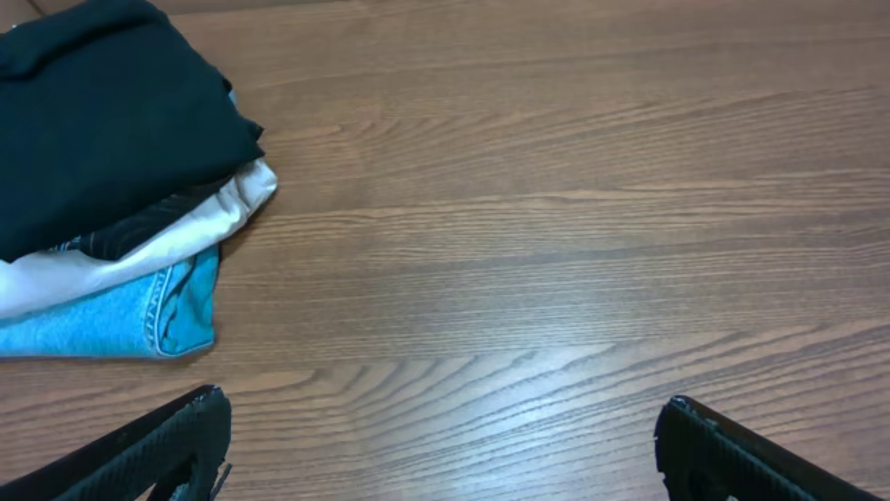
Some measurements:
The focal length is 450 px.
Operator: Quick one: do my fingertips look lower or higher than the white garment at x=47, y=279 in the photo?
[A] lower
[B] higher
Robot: A
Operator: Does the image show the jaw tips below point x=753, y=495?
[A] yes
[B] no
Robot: B
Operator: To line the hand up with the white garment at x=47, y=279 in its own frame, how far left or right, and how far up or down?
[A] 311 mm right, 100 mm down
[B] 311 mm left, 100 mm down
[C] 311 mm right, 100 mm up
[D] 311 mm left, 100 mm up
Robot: B
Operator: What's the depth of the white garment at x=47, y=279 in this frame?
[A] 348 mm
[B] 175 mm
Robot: A
